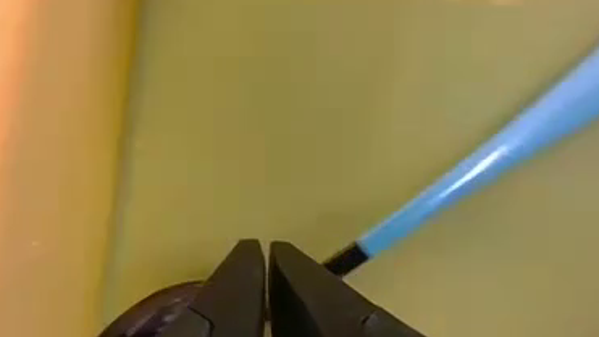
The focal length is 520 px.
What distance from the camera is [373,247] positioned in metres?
0.130

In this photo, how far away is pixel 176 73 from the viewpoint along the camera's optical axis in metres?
0.128

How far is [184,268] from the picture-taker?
13.5 centimetres

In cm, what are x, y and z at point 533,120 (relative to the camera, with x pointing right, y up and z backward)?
(5.0, 1.0, -12.2)

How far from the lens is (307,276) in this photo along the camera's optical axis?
0.087 m

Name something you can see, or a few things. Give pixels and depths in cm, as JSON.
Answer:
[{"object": "blue-handled spoon", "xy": [504, 142], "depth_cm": 12.4}]

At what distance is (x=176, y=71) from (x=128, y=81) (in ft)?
0.044

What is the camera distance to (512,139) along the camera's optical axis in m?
0.123

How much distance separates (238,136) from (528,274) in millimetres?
75

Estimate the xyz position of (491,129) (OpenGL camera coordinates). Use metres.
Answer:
(0.042, 0.009, -0.126)

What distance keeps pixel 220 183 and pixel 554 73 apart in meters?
0.079

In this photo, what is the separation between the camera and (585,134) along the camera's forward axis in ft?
0.404

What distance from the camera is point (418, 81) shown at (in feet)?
0.410

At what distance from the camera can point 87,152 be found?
0.121m

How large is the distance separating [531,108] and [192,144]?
3.05 inches
